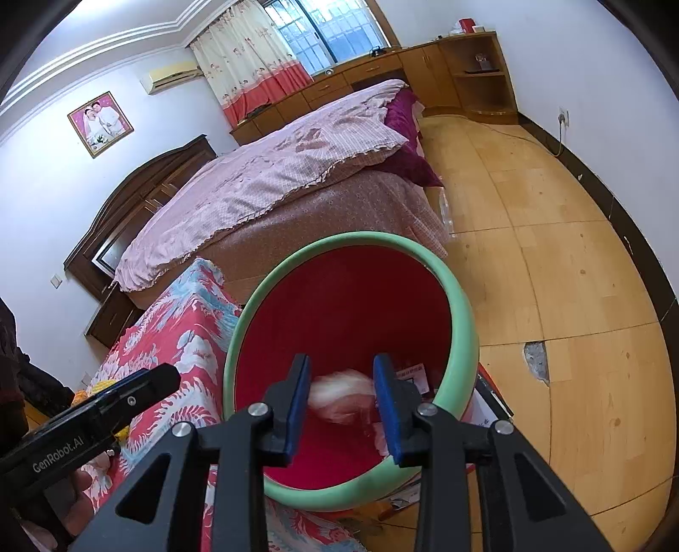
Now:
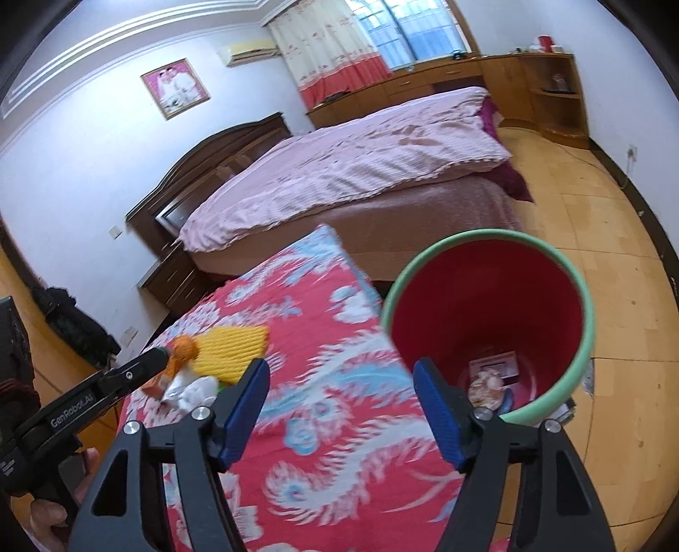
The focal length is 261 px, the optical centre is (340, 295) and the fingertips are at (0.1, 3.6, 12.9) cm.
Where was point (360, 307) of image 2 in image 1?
[191, 354]
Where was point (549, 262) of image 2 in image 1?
[410, 259]
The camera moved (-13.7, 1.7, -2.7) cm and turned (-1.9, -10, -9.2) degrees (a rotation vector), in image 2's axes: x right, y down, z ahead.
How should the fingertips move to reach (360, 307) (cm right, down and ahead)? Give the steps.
Match in image 1: (191, 354)
Lens distortion: too large to triangulate
Estimated depth ≈ 27.7 cm
Right of the camera = (x - centre x) * depth / focal length = (360 - 340) * 27.7 / 261 = 2.1 cm
Down from the camera = (y - centre y) * depth / focal length = (307 - 295) * 27.7 / 261 = 1.3 cm
From the fingertips = (right, down, depth) - fingertips = (2.1, 1.3, 27.7) - (0.1, 3.6, 12.9) = (2.0, -2.3, 14.8) cm
Between the fingers? no
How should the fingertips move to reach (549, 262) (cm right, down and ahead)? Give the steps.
Match in image 1: (410, 259)
Lens distortion: too large to triangulate
Estimated depth ≈ 22.4 cm
Right of the camera ≈ 23.8 cm
Down from the camera ≈ -3.7 cm
From the fingertips = (right, down, depth) - fingertips = (23.8, -3.7, 22.4) - (0.1, 3.6, 12.9) = (23.7, -7.3, 9.5) cm
Between the fingers? no
